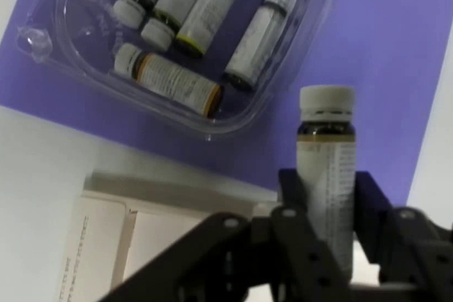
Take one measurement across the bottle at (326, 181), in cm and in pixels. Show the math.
Actual size ~ 2.0 cm
Endpoints: (302, 181), (354, 183)
Size in the image = sqrt((354 - 302)**2 + (183 - 181)**2) = 52 px
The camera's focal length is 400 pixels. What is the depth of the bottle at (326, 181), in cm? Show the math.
Depth = focal length * actual size / size in the image = 400 * 2.0 / 52 = 15.4 cm
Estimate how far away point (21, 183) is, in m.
0.295
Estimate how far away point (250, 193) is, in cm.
30.5
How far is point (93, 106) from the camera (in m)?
0.303
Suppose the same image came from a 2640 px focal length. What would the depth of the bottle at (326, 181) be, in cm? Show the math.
Depth = focal length * actual size / size in the image = 2640 * 2.0 / 52 = 101.5 cm
